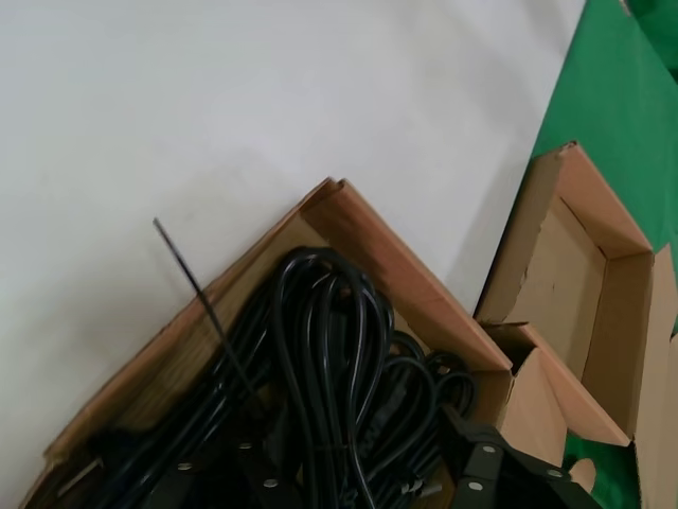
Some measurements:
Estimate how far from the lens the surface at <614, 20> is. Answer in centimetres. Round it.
71 centimetres
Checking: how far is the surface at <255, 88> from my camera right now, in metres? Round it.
0.28 metres
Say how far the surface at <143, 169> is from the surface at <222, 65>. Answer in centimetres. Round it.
9 centimetres
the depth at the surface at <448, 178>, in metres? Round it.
0.38 metres
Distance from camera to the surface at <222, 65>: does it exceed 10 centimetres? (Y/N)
Y
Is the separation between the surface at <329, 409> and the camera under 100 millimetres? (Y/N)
N
